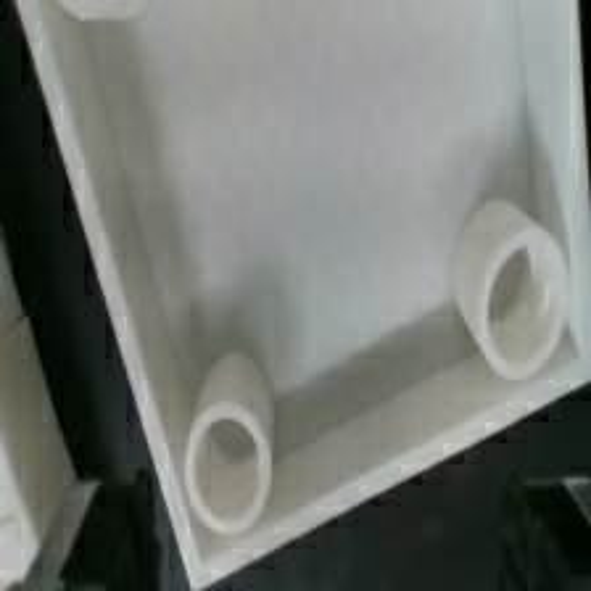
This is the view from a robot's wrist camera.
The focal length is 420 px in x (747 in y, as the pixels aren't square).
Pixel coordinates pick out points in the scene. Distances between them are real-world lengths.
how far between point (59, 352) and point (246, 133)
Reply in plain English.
Measured point to point, point (59, 352) and point (246, 133) are 97 millimetres apart.
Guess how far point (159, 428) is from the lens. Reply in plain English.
From the look of it, point (159, 428) is 153 millimetres from the camera.
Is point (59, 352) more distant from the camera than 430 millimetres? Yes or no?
No
